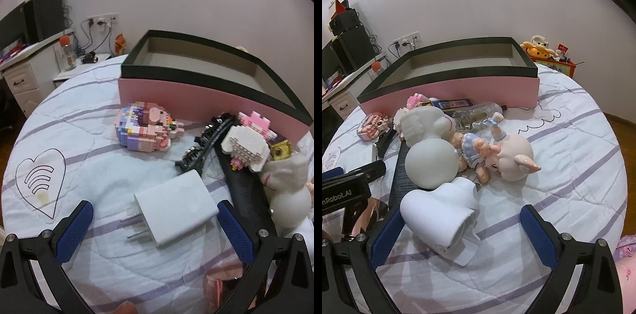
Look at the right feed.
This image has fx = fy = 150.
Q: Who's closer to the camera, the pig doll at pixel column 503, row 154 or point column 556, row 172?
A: pig doll at pixel column 503, row 154
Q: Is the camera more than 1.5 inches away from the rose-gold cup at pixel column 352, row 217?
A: Yes.
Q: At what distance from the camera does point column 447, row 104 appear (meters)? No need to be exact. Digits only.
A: 0.15
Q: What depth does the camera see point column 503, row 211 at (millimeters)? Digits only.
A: 118
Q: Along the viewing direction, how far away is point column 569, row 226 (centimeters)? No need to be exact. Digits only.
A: 10
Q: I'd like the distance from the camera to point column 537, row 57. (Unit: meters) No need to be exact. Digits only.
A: 0.72
